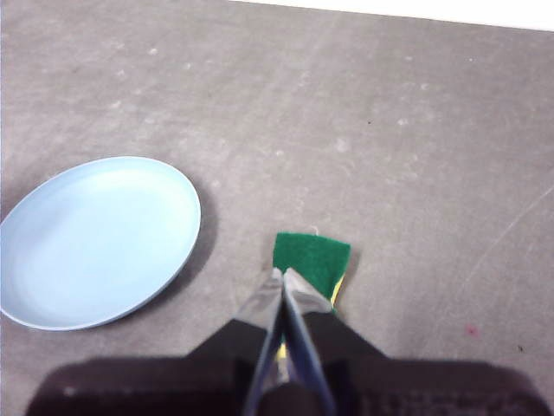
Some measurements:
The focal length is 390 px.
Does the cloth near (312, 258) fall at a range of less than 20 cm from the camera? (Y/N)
N.
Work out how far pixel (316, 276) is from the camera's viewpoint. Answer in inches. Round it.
13 in.
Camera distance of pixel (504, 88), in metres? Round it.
0.52 m.
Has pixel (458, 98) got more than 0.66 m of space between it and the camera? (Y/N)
N.
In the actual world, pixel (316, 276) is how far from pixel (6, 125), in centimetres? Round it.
49 cm.
